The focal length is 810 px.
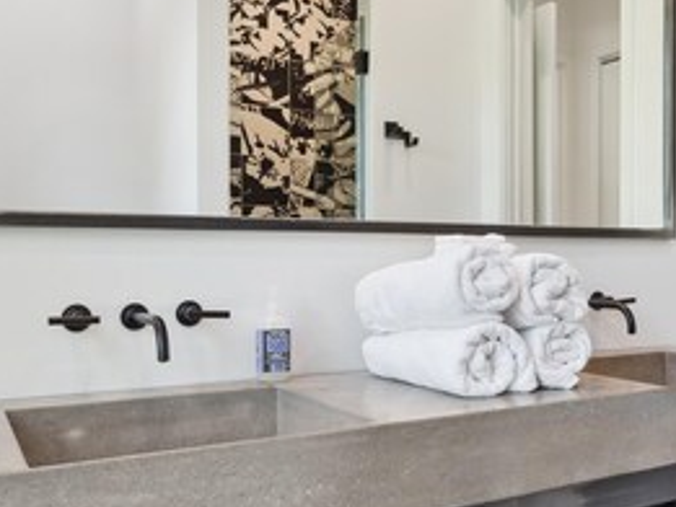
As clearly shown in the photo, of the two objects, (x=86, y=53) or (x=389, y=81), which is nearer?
(x=86, y=53)

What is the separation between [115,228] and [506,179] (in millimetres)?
943

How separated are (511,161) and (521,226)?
169 millimetres

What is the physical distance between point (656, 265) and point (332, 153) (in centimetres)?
100

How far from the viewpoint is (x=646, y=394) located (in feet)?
4.47

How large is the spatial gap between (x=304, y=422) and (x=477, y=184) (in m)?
0.81

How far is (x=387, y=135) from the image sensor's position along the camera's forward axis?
189cm

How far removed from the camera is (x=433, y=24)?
1968 mm

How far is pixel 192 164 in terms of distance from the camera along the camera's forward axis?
1683mm

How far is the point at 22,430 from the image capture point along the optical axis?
1.40 metres

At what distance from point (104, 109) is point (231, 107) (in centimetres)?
25

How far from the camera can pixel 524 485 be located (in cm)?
124

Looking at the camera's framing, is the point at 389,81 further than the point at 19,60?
Yes

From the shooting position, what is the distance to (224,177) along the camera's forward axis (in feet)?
5.59

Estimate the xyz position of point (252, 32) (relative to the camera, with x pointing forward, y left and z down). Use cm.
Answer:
(176, 17, -45)

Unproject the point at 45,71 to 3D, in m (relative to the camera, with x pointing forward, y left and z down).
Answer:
(1.60, 0.52, -0.33)

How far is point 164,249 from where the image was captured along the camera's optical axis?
64.3 inches

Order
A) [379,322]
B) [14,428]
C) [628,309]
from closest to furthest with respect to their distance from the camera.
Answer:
[14,428] → [379,322] → [628,309]

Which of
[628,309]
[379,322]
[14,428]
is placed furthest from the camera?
[628,309]

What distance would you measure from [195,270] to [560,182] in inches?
38.9

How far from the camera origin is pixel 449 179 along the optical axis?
1.95m

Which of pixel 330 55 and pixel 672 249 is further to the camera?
pixel 672 249

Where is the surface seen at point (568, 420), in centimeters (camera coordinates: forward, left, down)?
(128, -38, 28)
